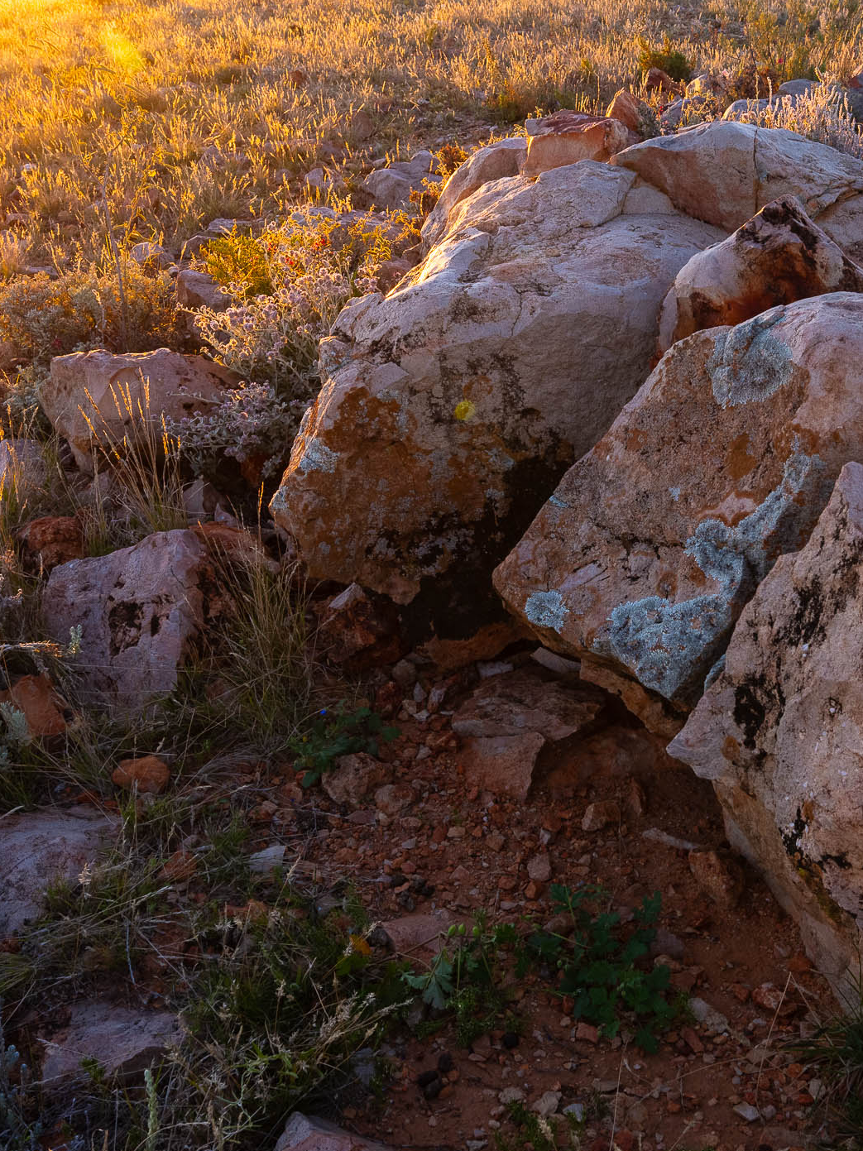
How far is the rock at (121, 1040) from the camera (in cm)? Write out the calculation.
Opposite edges: (44, 1050), (183, 1032)
True span: about 33.3 cm
Span in the image = sqrt((183 - 44)^2 + (1050 - 1032)^2) = 140 px
Focal length: about 1140 px
Distance = focal length * true span / span in the image = 1140 * 33.3 / 140 = 271.2 cm
